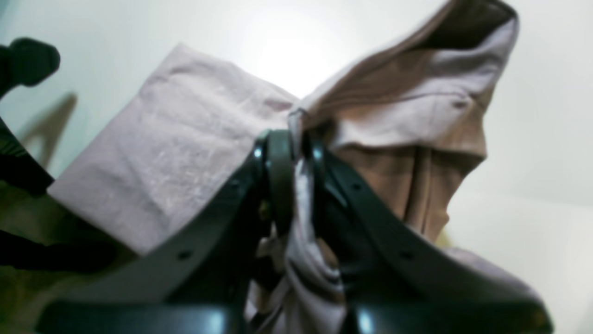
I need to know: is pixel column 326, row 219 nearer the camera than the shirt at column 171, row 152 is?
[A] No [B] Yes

[B] Yes

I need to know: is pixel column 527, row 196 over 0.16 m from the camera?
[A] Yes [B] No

[A] Yes

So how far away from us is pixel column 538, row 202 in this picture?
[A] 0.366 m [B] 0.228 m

[B] 0.228 m

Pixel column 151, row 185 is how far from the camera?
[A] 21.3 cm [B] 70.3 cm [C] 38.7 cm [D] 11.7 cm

[A] 21.3 cm

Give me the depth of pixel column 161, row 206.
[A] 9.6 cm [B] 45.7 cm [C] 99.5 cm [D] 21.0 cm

[D] 21.0 cm

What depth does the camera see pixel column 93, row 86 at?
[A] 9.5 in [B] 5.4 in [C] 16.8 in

[A] 9.5 in

